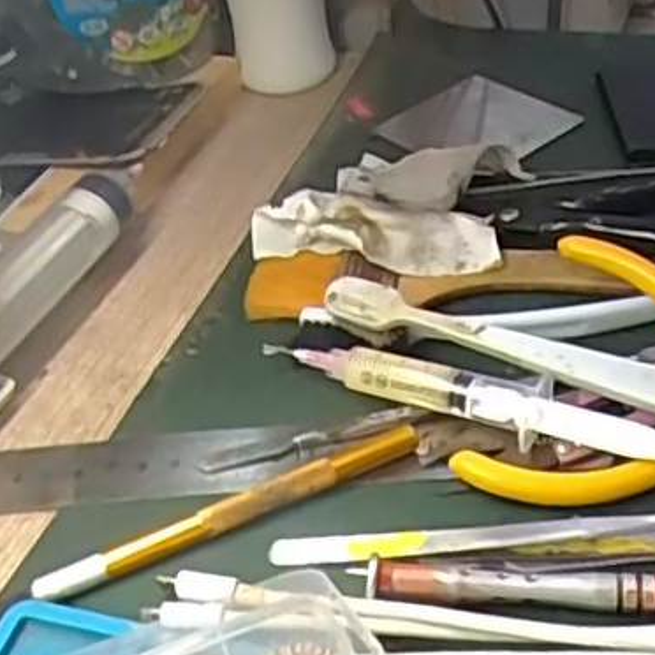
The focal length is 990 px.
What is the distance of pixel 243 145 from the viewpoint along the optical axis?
457 millimetres

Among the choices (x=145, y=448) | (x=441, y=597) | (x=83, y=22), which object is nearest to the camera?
(x=441, y=597)

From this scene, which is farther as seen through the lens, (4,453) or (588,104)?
(588,104)

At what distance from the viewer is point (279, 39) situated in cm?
46.5

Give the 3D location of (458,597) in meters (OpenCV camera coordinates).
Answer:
(0.033, 0.069, 0.250)

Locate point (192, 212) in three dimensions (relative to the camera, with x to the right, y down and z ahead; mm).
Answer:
(-57, -48, 416)

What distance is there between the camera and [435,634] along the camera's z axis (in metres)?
0.241

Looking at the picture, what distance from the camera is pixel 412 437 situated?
29.2 centimetres

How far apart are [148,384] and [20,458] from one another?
0.047 m

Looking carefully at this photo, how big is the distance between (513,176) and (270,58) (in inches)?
5.89

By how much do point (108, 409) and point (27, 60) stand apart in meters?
0.202

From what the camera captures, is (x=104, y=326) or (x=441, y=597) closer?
(x=441, y=597)

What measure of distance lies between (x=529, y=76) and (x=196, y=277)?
0.187m

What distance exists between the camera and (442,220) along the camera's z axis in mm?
362

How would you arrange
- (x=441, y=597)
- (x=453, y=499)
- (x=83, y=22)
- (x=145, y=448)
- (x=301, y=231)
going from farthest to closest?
(x=83, y=22), (x=301, y=231), (x=145, y=448), (x=453, y=499), (x=441, y=597)

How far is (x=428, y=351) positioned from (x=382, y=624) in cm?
10.1

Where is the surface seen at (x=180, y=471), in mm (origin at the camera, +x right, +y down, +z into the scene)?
(-45, 44, 302)

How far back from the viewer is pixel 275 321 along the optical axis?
1.143 ft

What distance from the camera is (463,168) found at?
0.359 metres

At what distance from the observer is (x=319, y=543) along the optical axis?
272 millimetres

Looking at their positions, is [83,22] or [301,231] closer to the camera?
[301,231]

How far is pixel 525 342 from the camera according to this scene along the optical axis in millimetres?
295
